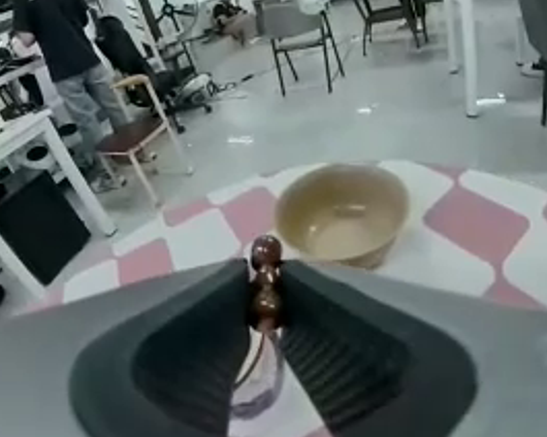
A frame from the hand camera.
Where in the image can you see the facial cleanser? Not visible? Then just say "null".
null
For this image, determine the depth of the spot at pixel (283, 29). (Unit: m) Just the number.
2.01
Looking at this photo, what's the depth of the spot at pixel (451, 91) in m? Just the number.
1.80
At which pixel can you see the bowl, and how far away, in m? Not visible? Then just say "null".
(343, 211), 0.31 m
